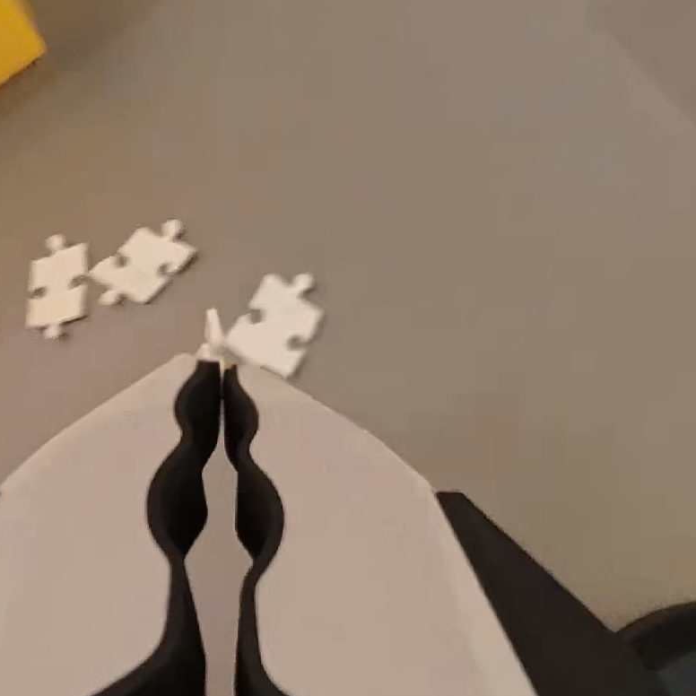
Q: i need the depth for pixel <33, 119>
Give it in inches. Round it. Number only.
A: 12
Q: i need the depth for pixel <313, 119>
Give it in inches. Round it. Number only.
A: 11
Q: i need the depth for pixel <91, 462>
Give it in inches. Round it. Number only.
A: 4
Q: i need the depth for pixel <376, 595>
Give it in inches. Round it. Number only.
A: 3
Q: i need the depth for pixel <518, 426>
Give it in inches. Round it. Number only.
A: 9
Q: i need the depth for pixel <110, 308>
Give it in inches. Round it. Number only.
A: 11
